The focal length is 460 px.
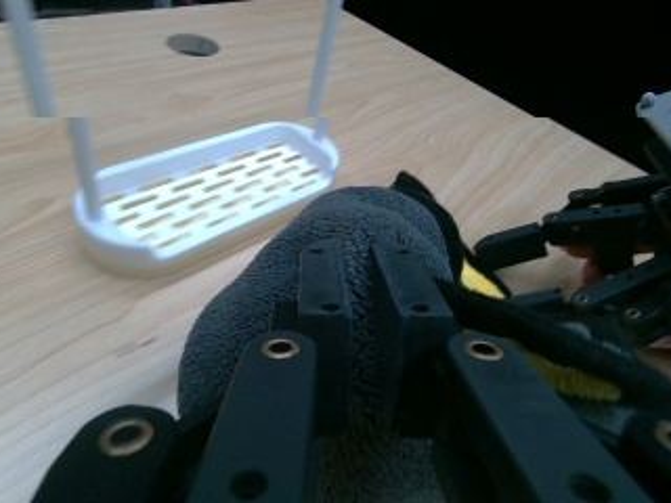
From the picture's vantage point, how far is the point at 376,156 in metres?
0.364

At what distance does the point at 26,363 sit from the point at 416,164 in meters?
0.292

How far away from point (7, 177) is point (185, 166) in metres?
0.103

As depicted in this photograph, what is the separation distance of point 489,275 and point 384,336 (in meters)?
0.221

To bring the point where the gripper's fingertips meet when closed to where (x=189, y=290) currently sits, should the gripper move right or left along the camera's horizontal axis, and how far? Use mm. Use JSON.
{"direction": "left", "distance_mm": 79}

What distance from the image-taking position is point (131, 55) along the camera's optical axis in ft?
1.276

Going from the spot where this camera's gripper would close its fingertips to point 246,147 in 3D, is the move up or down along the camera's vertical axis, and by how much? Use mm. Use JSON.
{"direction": "up", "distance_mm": 78}

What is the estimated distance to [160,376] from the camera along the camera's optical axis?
0.198 meters

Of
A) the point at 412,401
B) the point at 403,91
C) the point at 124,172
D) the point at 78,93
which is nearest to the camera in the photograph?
the point at 412,401

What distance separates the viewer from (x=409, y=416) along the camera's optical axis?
0.082m

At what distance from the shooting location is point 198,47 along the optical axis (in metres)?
0.429

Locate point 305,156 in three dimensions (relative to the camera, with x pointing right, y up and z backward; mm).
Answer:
(-22, 66, -317)

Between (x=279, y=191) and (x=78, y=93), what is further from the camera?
(x=78, y=93)

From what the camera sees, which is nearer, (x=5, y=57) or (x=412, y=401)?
(x=412, y=401)

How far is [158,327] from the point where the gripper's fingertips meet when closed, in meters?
0.136

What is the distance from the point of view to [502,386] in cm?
6.3

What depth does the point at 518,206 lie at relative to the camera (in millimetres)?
360

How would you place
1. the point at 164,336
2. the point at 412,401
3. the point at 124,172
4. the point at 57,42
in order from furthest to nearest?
the point at 57,42, the point at 124,172, the point at 164,336, the point at 412,401

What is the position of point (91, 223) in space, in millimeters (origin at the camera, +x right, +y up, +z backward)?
(-119, 14, -214)

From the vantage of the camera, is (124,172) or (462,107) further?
(462,107)

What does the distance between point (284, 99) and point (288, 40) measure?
0.129 m

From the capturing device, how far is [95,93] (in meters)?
0.337

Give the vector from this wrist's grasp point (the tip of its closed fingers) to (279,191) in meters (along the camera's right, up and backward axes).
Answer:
(-0.039, 0.045, -0.172)

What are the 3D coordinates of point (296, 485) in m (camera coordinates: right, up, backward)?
(-0.004, -0.025, -0.047)

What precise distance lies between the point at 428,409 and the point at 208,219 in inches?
7.87

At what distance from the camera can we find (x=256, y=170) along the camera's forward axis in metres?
0.295

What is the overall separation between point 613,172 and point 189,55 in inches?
16.11
